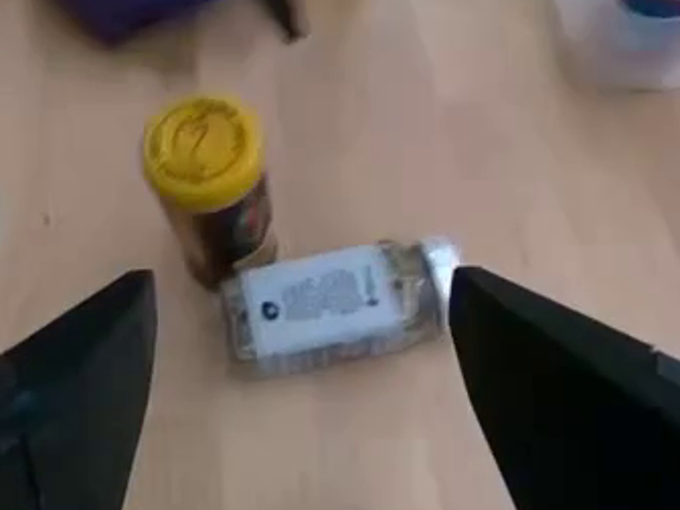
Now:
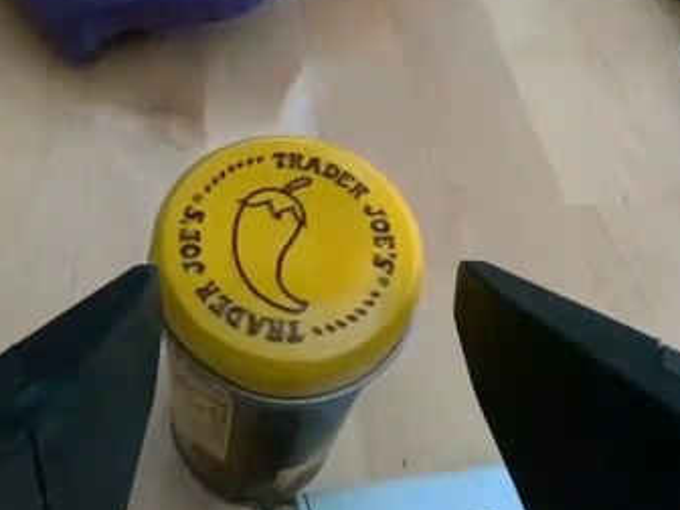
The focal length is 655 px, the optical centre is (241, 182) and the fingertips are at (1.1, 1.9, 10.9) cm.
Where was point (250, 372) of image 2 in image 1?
[187, 198]
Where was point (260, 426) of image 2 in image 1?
[205, 226]
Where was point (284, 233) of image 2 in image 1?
[194, 140]
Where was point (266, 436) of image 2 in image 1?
[211, 232]
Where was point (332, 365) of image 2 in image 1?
[220, 190]
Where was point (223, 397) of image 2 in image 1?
[190, 219]
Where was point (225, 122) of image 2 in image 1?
[210, 71]
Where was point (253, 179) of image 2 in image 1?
[182, 116]
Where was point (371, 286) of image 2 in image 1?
[232, 155]
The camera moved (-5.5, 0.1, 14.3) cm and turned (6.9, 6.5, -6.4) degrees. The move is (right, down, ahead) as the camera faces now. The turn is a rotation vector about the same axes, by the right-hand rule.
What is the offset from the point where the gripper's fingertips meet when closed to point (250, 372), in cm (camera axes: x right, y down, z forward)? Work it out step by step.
In image 1: (187, 198)
Lens distortion: small
Corrected for the turn = (187, 198) rotated by (-6.9, -6.5, 6.4) degrees = (104, 268)
Shift in x = 104 - 250 = -146 px
Pixels from centre = 104 - 241 = -137 px
Depth = (focal length · move right - pixels from centre · move ahead) / shift = (655 · (-5.5) - (-137) · 14.3) / (-146) = (-3602.5 - (-1959.1)) / (-146) = -1643.4 / (-146) = 11.3 cm
Right of the camera = (x - centre x) · depth / focal length = (250 - 241) · 11.3 / 655 = 0.2 cm
Down from the camera = (y - centre y) · depth / focal length = (372 - 182) · 11.3 / 655 = 3.3 cm
Offset = (right, down, depth) - fingertips = (0.2, 3.3, 11.3) - (1.1, 1.9, 10.9) = (-0.9, 1.4, 0.4) cm
Would closing now pinch that exact spot? maybe
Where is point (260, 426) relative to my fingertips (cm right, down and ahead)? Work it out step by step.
In image 1: (205, 226)
Lens distortion: small
Corrected for the turn = (205, 226) rotated by (-6.9, -6.5, 6.4) degrees = (119, 299)
Shift in x = 119 - 260 = -141 px
Pixels from centre = 119 - 241 = -122 px
Depth = (focal length · move right - pixels from centre · move ahead) / shift = (655 · (-5.5) - (-122) · 14.3) / (-141) = (-3602.5 - (-1744.6)) / (-141) = -1857.9 / (-141) = 13.2 cm
Right of the camera = (x - centre x) · depth / focal length = (260 - 241) · 13.2 / 655 = 0.4 cm
Down from the camera = (y - centre y) · depth / focal length = (426 - 182) · 13.2 / 655 = 4.9 cm
Offset = (right, down, depth) - fingertips = (0.4, 4.9, 13.2) - (1.1, 1.9, 10.9) = (-0.7, 3.0, 2.3) cm
Would closing now pinch that exact spot? no
